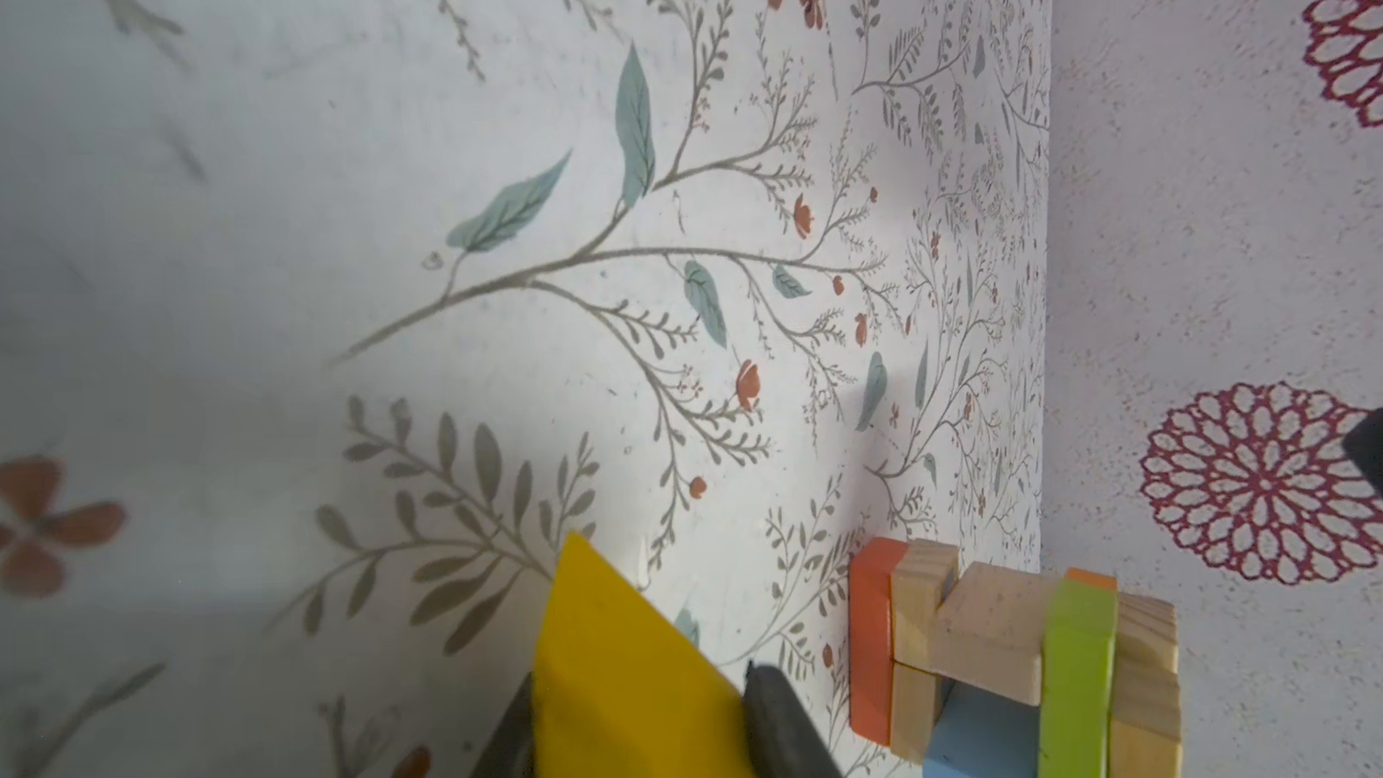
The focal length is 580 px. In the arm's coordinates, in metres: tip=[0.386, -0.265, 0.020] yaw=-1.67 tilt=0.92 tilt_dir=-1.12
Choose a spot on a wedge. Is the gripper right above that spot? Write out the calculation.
Wedge: pixel (641, 735)
Spot straight below the gripper: (566, 658)
Error right in the picture ≈ -0.019 m, after correcting for the viewing angle (in raw pixels, the point is right of the landing spot)
Error up in the picture ≈ 0.011 m, after correcting for the viewing angle (in raw pixels, the point is below the landing spot)
Picture right, in the arm's axes = (cos(yaw), sin(yaw)) = (cos(-1.67), sin(-1.67)) = (-0.099, -0.995)
Picture up, in the arm's axes = (-sin(yaw), cos(yaw)) = (0.995, -0.099)
Move = error right × picture right + error up × picture up = -0.019 × (-0.099, -0.995) + 0.011 × (0.995, -0.099) = (0.013, 0.018) m
Target = tip + move = (0.386, -0.265) + (0.013, 0.018) = (0.399, -0.247) m
Length of the move = √(0.013² + 0.018²) = 0.022 m
Lined up (within 0.02 m)? 0.022 ≥ 0.02, so no
